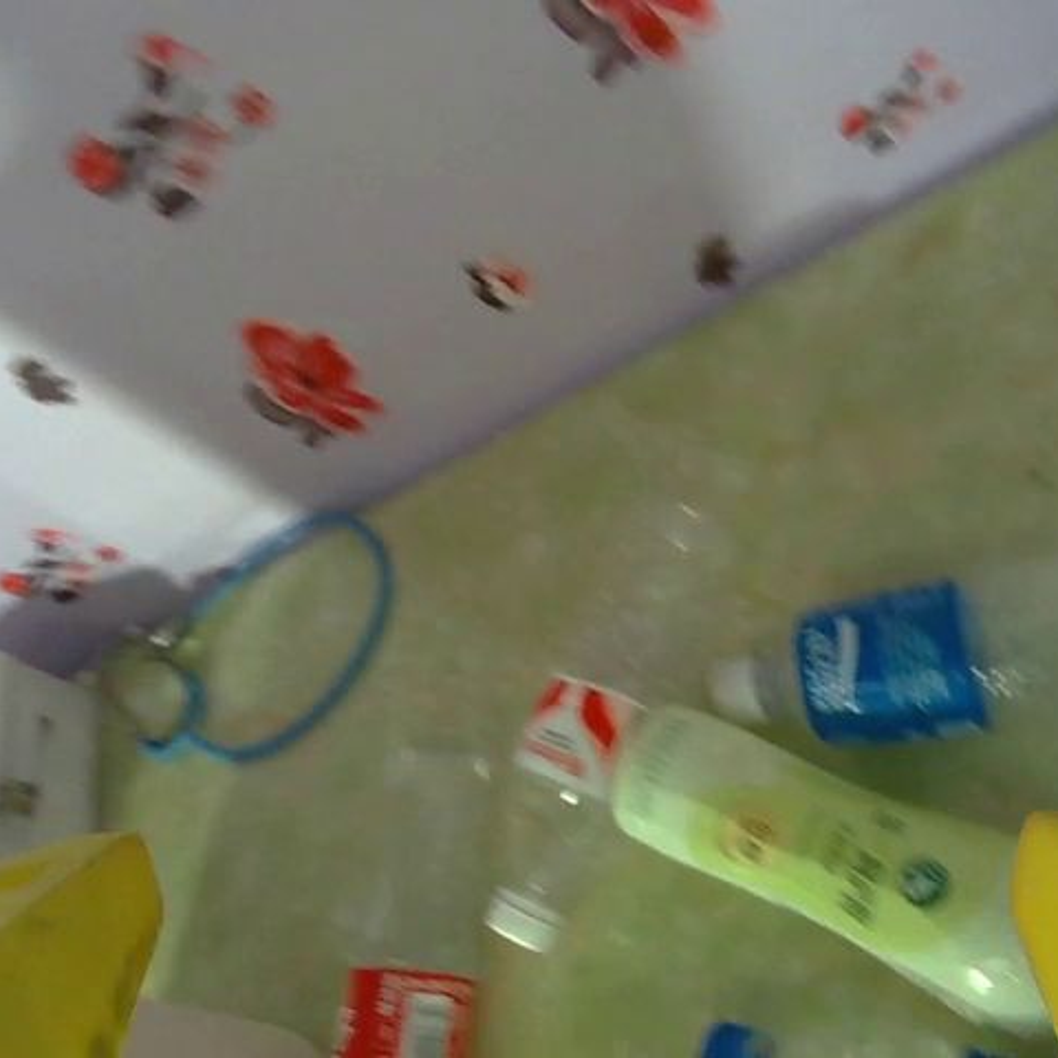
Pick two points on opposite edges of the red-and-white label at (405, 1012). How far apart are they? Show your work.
Physical span ≈ 6.1 cm
Endpoints: (340, 1012), (472, 1012)
Span in pixels = 472 - 340 = 132 px
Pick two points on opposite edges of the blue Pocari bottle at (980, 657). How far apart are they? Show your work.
Physical span ≈ 6.8 cm
Endpoints: (967, 579), (991, 723)
Span in pixels = sqrt((991 - 967)^2 + (723 - 579)^2) = 146 px
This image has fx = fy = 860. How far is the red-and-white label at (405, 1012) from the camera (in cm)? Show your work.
Distance from the camera = focal length * physical span / span in pixels = 860 * 6.1 / 132 = 39.7 cm
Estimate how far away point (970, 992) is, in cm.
28.7
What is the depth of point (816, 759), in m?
0.403
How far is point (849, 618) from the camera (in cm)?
36.5
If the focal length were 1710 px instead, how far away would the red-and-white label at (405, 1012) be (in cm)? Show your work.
Distance from the camera = focal length * physical span / span in pixels = 1710 * 6.1 / 132 = 79.0 cm
